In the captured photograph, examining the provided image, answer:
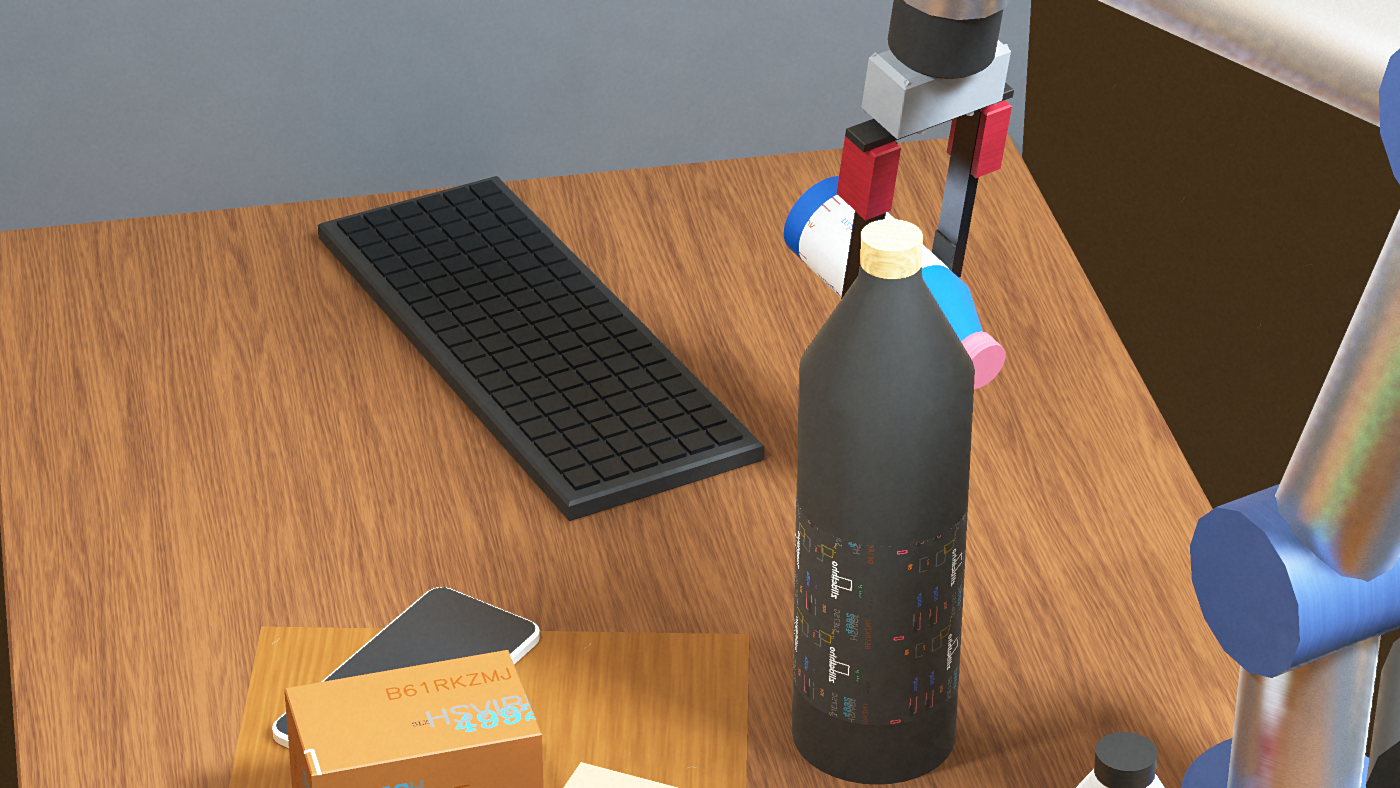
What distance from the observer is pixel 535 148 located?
2.432 metres

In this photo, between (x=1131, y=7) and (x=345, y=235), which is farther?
(x=345, y=235)

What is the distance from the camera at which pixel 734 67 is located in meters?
2.428

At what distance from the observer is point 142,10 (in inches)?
91.32

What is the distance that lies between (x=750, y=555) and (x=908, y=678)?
0.743ft

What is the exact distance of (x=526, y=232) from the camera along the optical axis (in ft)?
7.722

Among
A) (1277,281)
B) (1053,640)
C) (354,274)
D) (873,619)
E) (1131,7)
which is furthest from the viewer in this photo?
(1277,281)

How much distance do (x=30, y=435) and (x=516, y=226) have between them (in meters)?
0.355

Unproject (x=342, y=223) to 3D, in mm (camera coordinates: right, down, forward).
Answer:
(-231, -110, 2363)

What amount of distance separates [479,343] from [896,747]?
467 millimetres

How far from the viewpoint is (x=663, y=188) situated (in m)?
2.434

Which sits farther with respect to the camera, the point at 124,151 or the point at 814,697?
the point at 124,151

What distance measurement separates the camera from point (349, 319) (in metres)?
2.298

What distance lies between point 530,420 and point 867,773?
1.212 ft

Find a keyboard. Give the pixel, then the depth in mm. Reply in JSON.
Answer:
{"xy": [539, 347], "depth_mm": 2241}

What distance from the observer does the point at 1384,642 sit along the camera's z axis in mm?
3098

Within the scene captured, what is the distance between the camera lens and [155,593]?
206.0 cm

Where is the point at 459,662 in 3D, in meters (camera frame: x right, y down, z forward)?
(-0.124, 0.138, 1.879)
